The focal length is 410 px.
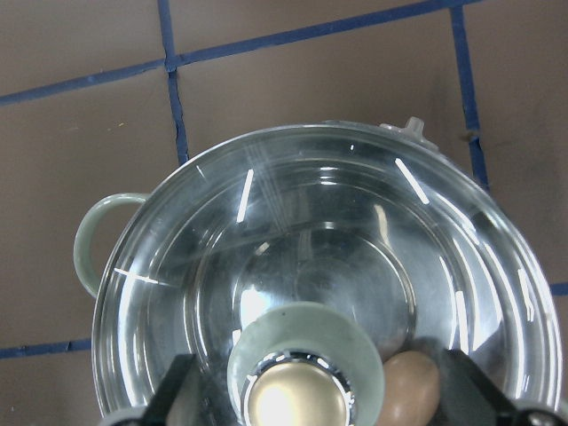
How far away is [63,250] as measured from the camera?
0.38m

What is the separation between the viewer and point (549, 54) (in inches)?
12.50

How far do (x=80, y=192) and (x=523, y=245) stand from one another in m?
0.35

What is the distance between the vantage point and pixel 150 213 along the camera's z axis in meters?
0.23

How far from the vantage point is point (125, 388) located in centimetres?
23.9

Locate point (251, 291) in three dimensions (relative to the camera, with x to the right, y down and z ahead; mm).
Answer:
(-25, 58, 304)

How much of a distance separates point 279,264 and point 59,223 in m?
0.22

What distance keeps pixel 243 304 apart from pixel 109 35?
0.892 feet

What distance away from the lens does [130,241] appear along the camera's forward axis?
0.760 ft

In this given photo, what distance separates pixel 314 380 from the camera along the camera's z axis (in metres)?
0.15

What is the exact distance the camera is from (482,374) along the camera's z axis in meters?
0.12

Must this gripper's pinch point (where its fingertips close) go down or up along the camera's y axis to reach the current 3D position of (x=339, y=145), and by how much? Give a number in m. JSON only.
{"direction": "up", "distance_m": 0.094}

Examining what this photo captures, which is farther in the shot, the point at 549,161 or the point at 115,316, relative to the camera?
the point at 549,161

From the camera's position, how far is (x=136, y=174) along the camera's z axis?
371 mm

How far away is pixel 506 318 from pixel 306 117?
0.700 ft

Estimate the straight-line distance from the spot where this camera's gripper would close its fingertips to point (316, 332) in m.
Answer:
0.01

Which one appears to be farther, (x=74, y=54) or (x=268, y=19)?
(x=74, y=54)

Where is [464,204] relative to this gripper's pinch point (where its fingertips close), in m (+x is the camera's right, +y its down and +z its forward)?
(0.080, -0.062, 0.053)

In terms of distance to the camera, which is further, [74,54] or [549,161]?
[74,54]

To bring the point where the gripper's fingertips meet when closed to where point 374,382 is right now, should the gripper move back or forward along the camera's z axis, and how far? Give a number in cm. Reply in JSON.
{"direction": "forward", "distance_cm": 1.9}

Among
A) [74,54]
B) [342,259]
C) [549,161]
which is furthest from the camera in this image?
[74,54]

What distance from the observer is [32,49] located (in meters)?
0.39

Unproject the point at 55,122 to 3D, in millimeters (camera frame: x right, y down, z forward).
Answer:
(-214, -85, 383)

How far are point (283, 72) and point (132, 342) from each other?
0.24 metres

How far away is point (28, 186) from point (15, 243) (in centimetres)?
5.6

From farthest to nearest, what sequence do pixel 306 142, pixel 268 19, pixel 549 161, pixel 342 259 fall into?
pixel 268 19
pixel 549 161
pixel 342 259
pixel 306 142

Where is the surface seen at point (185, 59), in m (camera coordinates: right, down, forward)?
(-0.088, -0.135, 0.363)
